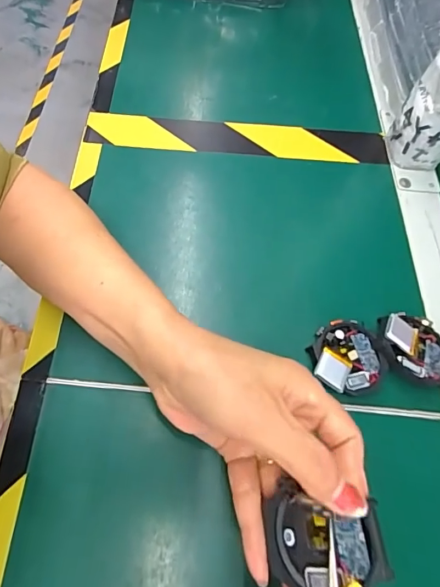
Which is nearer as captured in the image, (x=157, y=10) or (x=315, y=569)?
(x=315, y=569)

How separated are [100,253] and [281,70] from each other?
0.416 metres

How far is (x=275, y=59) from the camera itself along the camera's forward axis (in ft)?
1.695

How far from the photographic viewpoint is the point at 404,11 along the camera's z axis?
1.331 ft

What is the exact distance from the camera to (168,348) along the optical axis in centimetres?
23.7

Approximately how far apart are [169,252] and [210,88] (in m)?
0.343

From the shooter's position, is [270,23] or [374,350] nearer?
[374,350]

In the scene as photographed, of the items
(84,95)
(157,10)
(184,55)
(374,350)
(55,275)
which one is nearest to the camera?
(55,275)

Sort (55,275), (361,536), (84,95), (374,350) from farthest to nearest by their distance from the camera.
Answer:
(84,95) → (374,350) → (55,275) → (361,536)

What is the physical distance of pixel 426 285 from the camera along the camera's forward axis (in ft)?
1.186

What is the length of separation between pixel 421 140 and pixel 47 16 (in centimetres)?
169.0

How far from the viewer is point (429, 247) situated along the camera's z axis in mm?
374

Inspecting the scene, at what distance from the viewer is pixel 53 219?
0.922 feet

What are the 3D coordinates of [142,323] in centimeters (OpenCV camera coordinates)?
(-4.6, 1.4, 24.8)

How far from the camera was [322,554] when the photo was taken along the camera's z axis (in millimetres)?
237

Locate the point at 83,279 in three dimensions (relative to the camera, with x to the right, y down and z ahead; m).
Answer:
(-0.089, -0.011, 0.267)

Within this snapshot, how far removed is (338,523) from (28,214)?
246 mm

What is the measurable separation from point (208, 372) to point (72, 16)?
1.760 meters

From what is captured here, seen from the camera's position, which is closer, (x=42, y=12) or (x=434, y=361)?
(x=434, y=361)

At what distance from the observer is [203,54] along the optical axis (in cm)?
51.6

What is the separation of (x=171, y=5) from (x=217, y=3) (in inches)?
2.33

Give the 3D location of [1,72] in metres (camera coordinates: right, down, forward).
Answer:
(-0.821, -0.815, 1.334)

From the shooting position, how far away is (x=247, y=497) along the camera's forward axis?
0.248 metres
